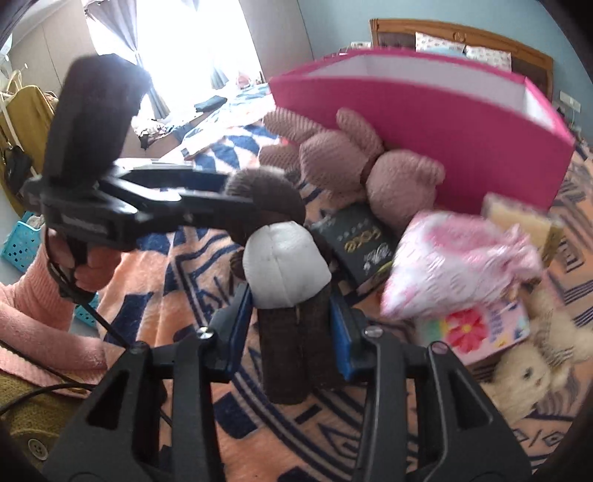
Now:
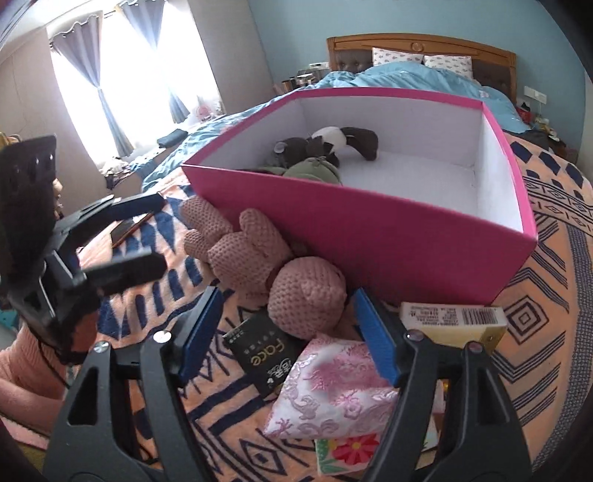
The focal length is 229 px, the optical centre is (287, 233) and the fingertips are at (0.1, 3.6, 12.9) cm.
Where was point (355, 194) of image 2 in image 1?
[441, 93]
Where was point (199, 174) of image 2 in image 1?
[289, 84]
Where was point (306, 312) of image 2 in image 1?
[412, 187]
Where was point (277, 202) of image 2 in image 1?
[370, 103]
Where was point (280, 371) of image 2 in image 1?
[377, 256]
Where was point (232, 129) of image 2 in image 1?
[309, 66]
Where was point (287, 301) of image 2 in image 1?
[395, 175]
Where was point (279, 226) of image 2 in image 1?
[372, 124]
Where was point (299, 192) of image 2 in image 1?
[393, 92]
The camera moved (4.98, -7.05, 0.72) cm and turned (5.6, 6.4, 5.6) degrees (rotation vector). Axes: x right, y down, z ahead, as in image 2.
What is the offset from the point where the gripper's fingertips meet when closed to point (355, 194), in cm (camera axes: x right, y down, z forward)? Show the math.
Same point in image 1: (441, 93)
Lens distortion: too large to triangulate
Depth ≈ 11.0 cm
Right of the camera = (x - centre x) * depth / focal length = (355 - 287) * 11.0 / 229 = 3.3 cm
Down from the camera = (y - centre y) * depth / focal length = (194 - 233) * 11.0 / 229 = -1.9 cm
From the fingertips = (right, down, depth) - fingertips = (3.3, -1.9, 11.0) - (0.1, 3.6, 12.9) = (3.2, -5.5, -1.9) cm
Between the fingers? no
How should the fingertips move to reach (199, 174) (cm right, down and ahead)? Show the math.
Same point in image 1: (289, 84)
Lens distortion: too large to triangulate
Depth ≈ 19.3 cm
Right of the camera ≈ -8.1 cm
Down from the camera ≈ -5.4 cm
From the fingertips = (right, down, depth) - fingertips = (-8.1, -5.4, 19.3) - (0.1, 3.6, 12.9) = (-8.2, -9.0, 6.4) cm
Between the fingers? no
